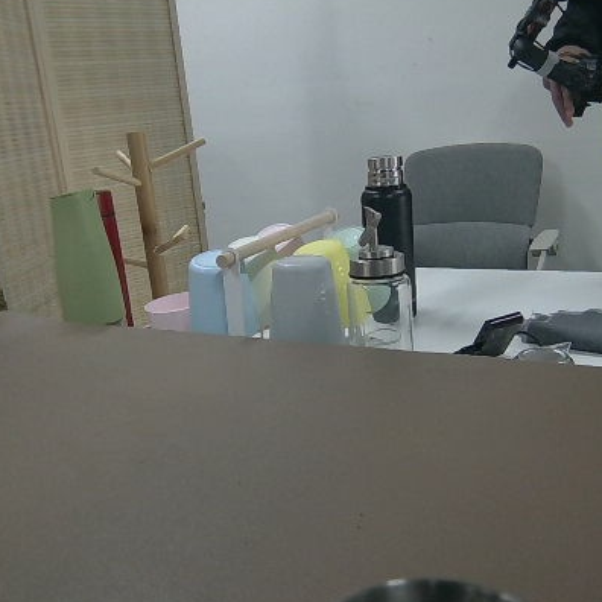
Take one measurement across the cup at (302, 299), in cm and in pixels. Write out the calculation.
Actual span ~ 6.4 cm
Edges: (271, 299), (338, 299)
Span in the image = 338 - 271 = 67 px
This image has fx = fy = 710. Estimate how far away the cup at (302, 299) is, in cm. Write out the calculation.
Distance from the camera = focal length * actual span / span in the image = 710 * 6.4 / 67 = 67.8 cm
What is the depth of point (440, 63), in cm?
233.3
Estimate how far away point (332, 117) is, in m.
2.56
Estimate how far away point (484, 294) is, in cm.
108.5
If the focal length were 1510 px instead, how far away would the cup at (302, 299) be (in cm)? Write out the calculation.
Distance from the camera = focal length * actual span / span in the image = 1510 * 6.4 / 67 = 144.2 cm
